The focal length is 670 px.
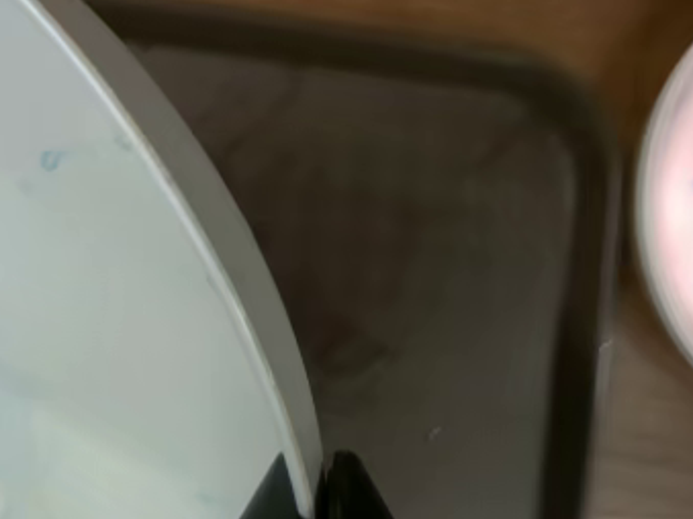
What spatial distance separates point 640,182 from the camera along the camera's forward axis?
26.9cm

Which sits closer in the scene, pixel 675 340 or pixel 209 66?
pixel 209 66

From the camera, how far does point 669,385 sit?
0.28 meters

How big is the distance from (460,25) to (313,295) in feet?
0.40

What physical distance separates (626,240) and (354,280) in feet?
0.37

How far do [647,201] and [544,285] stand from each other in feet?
0.17

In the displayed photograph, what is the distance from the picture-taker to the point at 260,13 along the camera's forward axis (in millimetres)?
251

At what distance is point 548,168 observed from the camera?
26.8 centimetres

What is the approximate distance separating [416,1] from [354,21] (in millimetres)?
26

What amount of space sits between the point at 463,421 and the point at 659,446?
8.4cm

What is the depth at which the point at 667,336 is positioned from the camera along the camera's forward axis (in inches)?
10.95

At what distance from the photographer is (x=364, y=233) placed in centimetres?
25.7

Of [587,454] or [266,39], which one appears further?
[587,454]

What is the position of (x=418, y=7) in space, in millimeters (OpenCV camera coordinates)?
(28, -100, 261)

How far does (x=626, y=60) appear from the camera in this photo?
27.5cm

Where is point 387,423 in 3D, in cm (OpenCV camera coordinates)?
(1.5, 6.3, 25.9)

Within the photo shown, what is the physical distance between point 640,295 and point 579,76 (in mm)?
93

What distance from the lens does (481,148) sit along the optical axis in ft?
0.86

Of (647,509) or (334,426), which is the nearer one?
(334,426)

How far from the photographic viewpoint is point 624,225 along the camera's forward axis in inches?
10.75

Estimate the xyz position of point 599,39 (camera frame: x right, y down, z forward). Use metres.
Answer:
(0.104, -0.090, 0.273)
